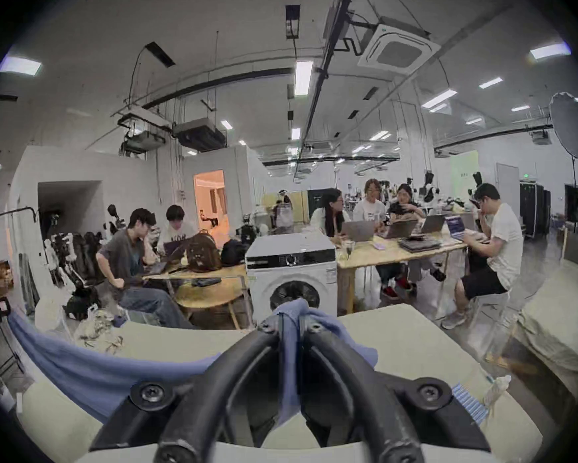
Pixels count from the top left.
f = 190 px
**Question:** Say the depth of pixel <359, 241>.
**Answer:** 5.1 ft.

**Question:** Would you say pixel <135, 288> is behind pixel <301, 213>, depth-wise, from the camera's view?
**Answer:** No.

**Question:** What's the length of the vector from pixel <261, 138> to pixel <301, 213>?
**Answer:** 11.2 ft.

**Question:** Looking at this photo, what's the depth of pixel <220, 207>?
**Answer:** 19.5 ft.

